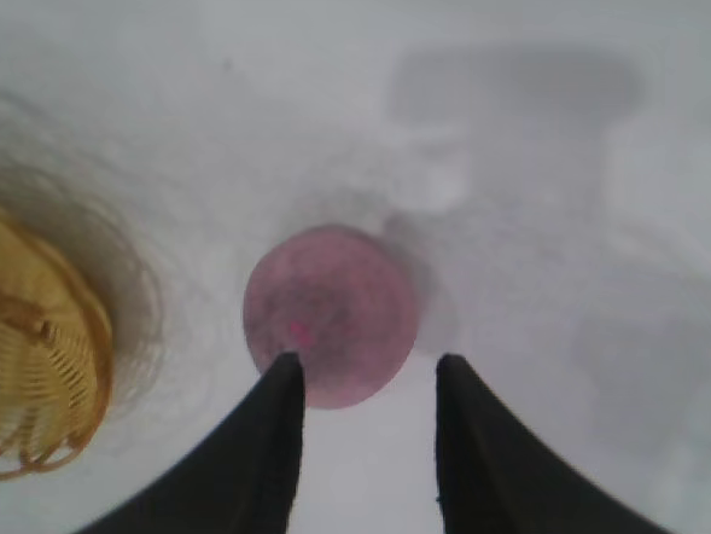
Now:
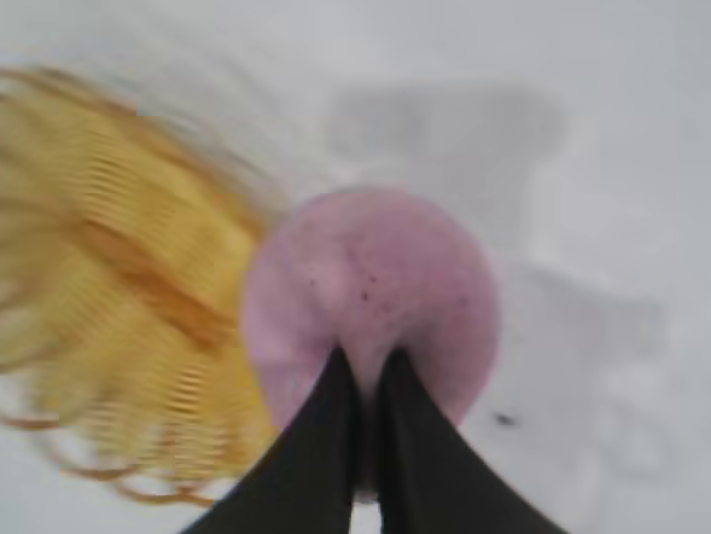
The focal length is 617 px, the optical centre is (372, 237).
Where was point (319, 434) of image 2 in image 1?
on the gripper
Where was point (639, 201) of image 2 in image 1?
[362, 135]
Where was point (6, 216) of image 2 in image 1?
out of view
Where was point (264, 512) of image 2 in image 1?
on the gripper
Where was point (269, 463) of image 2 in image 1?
on the gripper
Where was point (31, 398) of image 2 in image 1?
out of view
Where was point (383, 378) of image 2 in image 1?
on the gripper
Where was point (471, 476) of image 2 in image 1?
on the gripper
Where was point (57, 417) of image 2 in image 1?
out of view
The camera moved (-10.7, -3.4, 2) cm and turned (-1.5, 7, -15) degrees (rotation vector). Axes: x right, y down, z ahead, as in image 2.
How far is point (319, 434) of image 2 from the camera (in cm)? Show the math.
Match in image 1: it moves with the camera, so can't triangulate
Depth by eye ≈ 8.9 cm
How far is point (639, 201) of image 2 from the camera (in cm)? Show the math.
Match in image 1: (362, 135)
Lens distortion: small
Corrected for the turn = (362, 135) rotated by (1.5, -7, 15) degrees = (316, 109)
Parallax in x = 316 - 639 = -323 px
Pixels from centre = 316 - 372 = -56 px
Depth = (focal length × move right - pixels from centre × move ahead) / parallax = (617 × (-10.7) - (-56) × 2) / (-323) = (-6601.9 - (-112)) / (-323) = -6489.9 / (-323) = 20.1 cm
